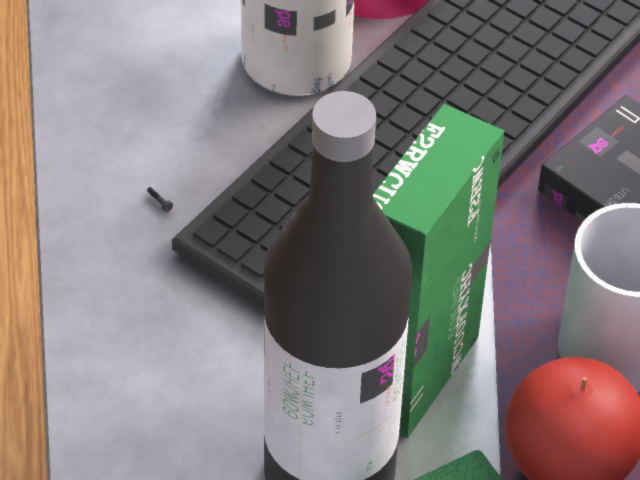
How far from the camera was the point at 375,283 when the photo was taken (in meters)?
1.09

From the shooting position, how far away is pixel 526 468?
122.4 cm

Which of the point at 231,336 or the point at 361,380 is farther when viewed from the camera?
the point at 231,336

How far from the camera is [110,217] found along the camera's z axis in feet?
4.53

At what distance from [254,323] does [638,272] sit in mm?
234

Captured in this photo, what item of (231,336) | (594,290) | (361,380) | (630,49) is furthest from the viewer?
(630,49)

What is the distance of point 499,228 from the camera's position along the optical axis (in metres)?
1.38

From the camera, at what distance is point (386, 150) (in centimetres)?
139.7

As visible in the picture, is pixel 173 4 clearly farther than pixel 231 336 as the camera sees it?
Yes

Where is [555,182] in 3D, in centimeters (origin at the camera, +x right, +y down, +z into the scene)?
(14.9, -3.6, 138.1)

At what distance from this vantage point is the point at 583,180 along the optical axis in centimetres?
137.2

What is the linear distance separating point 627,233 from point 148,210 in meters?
0.31

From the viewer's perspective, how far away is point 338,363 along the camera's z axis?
3.680ft

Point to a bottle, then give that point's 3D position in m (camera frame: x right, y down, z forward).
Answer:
(336, 314), at (0.008, 0.037, 1.094)

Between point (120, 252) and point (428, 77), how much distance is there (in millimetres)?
240

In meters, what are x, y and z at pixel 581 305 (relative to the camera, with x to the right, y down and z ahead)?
(0.150, 0.038, 1.259)

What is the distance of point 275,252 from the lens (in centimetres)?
110.9

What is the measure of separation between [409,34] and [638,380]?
1.010ft
